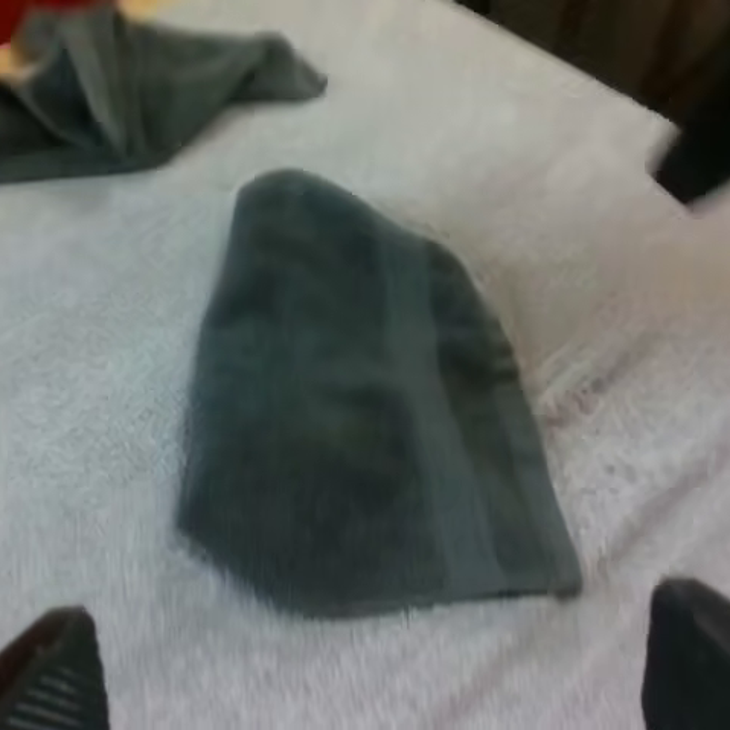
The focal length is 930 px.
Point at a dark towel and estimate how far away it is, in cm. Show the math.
Location: (366, 471)
Edges: (190, 406), (518, 373)
Apparent size = √((518 − 190)² + (406 − 373)²) = 330 px
Real size ≈ 16.7 cm
Distance from the camera = focal length × real size / apparent size = 930 × 16.7 / 330 = 47.1 cm
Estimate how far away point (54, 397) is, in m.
0.453
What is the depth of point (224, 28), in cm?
66.2
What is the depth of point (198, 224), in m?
0.532
